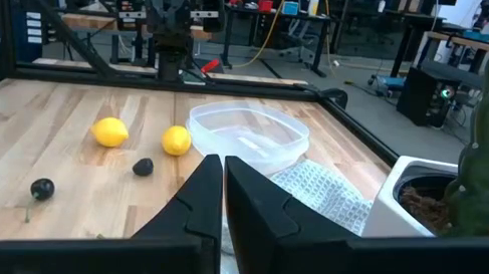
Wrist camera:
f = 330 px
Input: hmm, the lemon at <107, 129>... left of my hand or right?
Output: left
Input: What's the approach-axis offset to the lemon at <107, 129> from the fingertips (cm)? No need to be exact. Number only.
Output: 34
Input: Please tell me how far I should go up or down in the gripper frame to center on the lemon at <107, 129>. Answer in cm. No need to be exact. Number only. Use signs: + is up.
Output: -13
